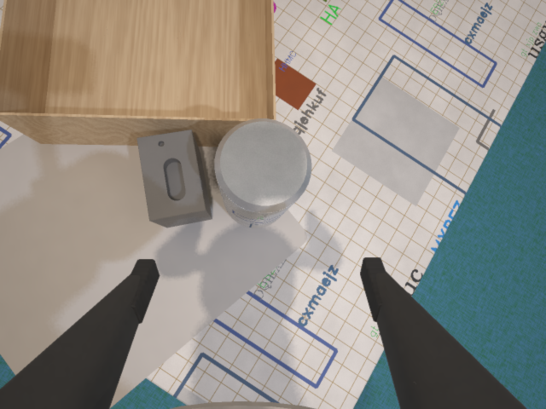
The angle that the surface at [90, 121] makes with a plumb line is 1 degree.
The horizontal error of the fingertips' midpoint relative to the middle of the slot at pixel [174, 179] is 9 cm.
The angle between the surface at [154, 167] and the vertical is 90 degrees.
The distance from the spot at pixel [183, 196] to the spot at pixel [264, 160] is 10 cm.
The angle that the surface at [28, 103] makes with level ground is 90 degrees.
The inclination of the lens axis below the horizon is 79 degrees.
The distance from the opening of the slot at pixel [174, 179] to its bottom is 1 cm.
